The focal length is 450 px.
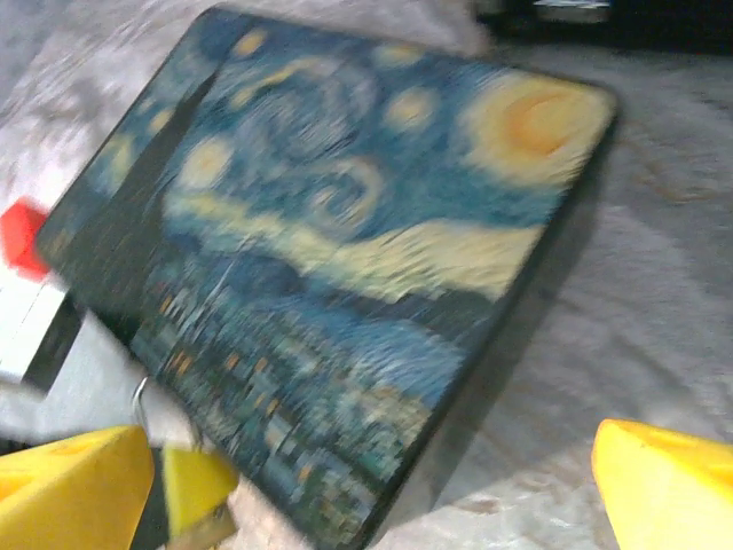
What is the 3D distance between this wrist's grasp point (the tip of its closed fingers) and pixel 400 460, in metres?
0.044

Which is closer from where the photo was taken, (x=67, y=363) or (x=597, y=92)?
(x=597, y=92)

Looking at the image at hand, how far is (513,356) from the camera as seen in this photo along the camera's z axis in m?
0.212

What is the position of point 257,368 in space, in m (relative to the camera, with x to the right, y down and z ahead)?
(-0.040, 0.033, 0.161)

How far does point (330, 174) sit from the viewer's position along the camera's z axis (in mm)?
181

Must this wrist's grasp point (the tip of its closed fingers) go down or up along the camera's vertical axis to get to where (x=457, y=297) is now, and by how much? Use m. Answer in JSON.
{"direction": "up", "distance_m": 0.028}

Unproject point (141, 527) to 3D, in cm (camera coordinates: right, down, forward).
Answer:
(-8.4, 9.3, 16.3)

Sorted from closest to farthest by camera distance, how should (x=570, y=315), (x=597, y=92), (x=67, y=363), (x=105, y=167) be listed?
(x=597, y=92) < (x=570, y=315) < (x=105, y=167) < (x=67, y=363)

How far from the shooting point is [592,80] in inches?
9.65

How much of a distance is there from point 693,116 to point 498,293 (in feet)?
0.550

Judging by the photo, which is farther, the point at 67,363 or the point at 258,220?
the point at 67,363

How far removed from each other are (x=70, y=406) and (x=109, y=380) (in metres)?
0.037

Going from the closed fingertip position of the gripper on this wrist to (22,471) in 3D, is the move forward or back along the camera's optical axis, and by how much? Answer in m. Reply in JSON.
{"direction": "back", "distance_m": 0.022}

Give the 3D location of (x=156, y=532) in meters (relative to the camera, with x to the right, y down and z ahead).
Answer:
(-0.079, 0.096, 0.165)

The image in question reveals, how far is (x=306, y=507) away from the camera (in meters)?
0.138

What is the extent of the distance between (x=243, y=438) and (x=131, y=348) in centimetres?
7.4

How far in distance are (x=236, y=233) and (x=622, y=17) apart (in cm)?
21.7

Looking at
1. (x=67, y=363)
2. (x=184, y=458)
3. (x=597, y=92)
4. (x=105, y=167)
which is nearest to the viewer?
(x=597, y=92)

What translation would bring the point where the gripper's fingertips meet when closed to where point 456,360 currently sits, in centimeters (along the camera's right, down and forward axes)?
(2.6, -1.0, 4.2)

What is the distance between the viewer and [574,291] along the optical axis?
0.212 meters

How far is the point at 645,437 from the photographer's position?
80 millimetres

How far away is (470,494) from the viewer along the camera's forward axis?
0.199m

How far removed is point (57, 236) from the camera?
0.239 m

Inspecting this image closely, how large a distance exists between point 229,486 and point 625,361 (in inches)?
7.15

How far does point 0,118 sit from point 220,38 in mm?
437

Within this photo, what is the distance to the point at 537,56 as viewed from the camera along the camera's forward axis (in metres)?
0.265

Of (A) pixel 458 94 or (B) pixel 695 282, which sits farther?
(B) pixel 695 282
